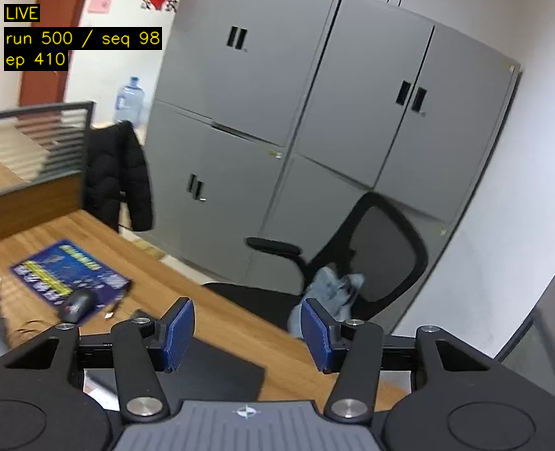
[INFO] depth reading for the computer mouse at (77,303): 0.61 meters
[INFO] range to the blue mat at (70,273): 0.71 meters
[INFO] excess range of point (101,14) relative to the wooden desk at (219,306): 1.28 meters
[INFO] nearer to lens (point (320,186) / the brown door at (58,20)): Point (320,186)
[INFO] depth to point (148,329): 0.09 meters
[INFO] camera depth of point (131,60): 2.13 meters
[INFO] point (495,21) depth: 1.39 meters
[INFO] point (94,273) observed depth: 0.74 meters
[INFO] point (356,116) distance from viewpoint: 1.57 meters
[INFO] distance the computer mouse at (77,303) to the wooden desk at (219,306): 0.34 meters
